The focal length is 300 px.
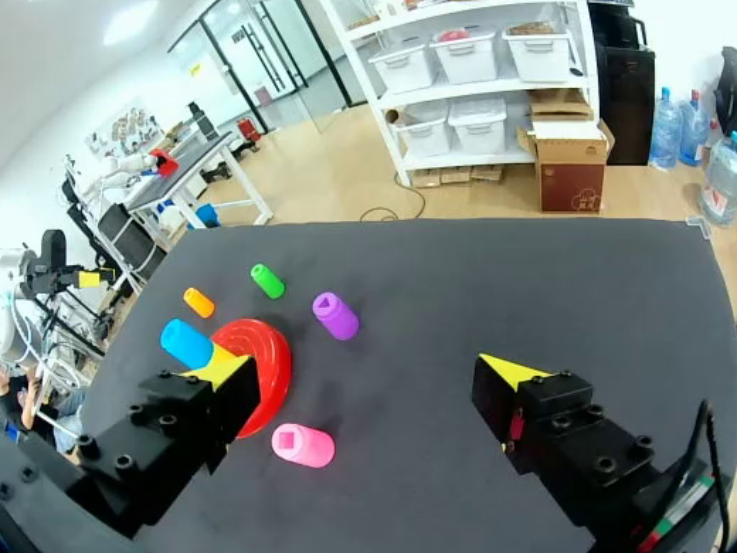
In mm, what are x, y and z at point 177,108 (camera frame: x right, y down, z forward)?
(-3335, -2822, 3796)

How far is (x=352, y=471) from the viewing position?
0.245 meters

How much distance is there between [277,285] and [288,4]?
13.730 feet

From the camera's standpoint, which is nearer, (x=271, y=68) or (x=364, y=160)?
(x=364, y=160)

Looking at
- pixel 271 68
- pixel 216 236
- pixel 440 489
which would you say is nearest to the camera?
pixel 440 489

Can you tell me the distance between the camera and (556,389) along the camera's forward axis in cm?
6.6

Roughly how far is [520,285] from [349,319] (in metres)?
0.195

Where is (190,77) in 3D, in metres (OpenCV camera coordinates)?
(-3.020, -3.248, 3.516)

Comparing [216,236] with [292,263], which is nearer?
[292,263]

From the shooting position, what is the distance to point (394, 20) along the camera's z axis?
36.87 inches

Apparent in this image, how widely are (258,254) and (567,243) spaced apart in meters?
0.507

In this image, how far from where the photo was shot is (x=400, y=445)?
0.246m

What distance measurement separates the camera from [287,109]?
150.38 inches

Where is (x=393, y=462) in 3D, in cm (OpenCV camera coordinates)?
(2.2, 17.3, 23.7)

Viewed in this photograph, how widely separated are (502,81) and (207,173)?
12.334 ft

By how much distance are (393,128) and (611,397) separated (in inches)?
66.04

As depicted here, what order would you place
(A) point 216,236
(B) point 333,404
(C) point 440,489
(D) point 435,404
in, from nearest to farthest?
(C) point 440,489 < (D) point 435,404 < (B) point 333,404 < (A) point 216,236

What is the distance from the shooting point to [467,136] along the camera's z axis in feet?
4.639

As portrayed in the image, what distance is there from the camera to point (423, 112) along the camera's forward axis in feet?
4.909

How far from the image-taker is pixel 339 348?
34.4 centimetres

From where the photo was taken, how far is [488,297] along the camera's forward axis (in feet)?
1.010

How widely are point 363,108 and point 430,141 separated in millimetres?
1995

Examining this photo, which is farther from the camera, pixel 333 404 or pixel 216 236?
pixel 216 236
